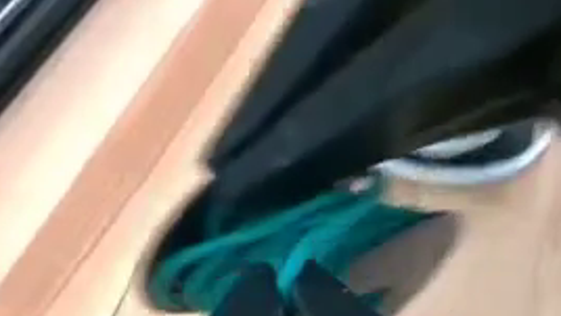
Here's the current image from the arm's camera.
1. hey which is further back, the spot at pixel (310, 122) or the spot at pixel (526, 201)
The spot at pixel (526, 201) is further.
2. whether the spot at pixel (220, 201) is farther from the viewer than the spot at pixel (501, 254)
no
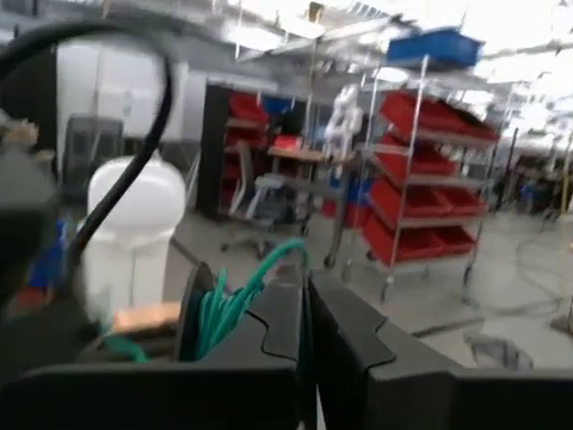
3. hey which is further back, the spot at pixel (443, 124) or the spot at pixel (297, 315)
The spot at pixel (443, 124) is further.
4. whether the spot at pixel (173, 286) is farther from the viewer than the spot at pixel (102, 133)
no
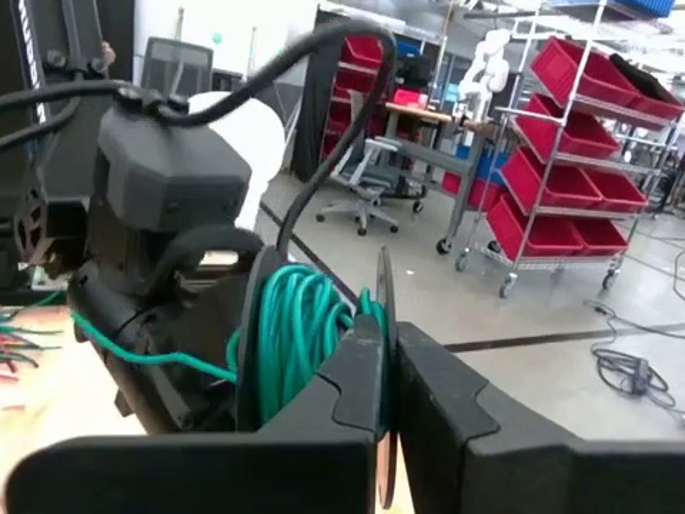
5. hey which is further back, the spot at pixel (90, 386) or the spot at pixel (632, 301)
The spot at pixel (632, 301) is further.
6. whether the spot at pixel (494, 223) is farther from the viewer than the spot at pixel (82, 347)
yes
